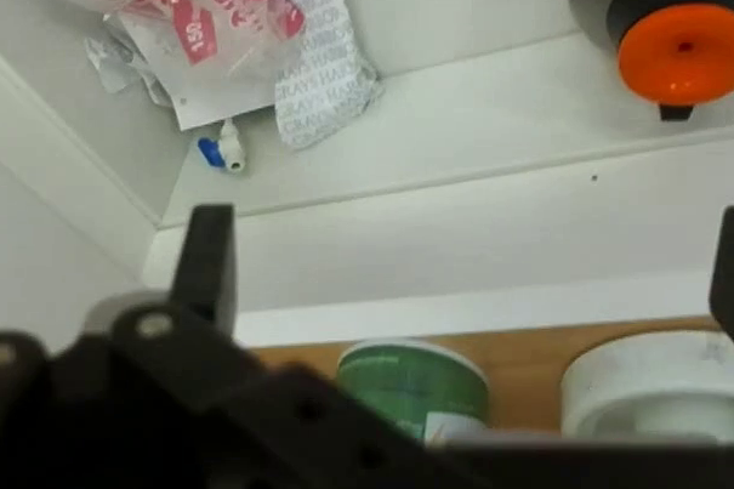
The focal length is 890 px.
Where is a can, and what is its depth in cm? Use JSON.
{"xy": [420, 384], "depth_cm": 35.6}
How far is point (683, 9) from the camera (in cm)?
59.7
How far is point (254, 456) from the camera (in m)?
0.089
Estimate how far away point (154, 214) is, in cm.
95.1
